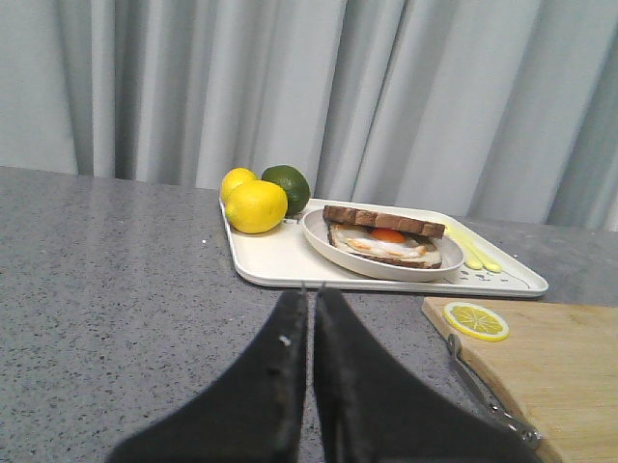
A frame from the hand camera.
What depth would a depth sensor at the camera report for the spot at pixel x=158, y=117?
The spot at pixel x=158, y=117 sits about 68.6 centimeters away.
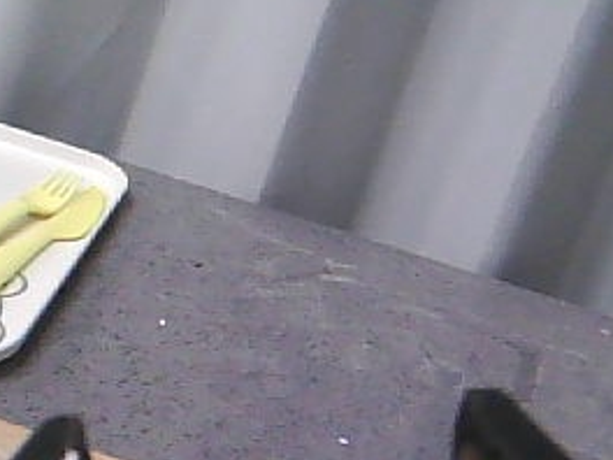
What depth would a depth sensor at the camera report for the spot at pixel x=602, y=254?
The spot at pixel x=602, y=254 sits about 80.2 centimeters away.
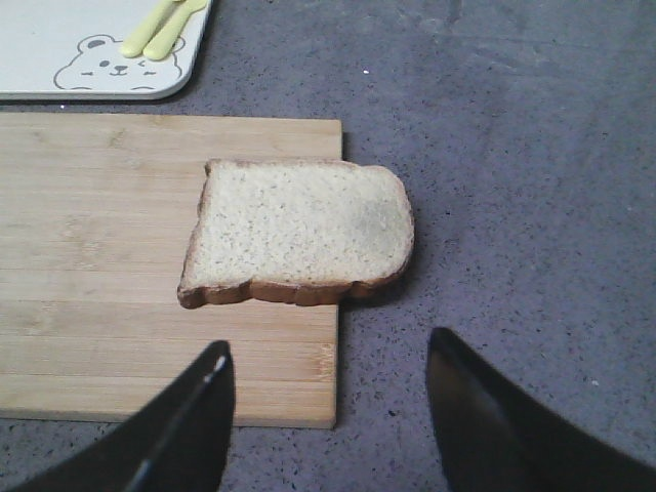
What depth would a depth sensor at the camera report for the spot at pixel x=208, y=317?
The spot at pixel x=208, y=317 sits about 29.4 centimeters away.
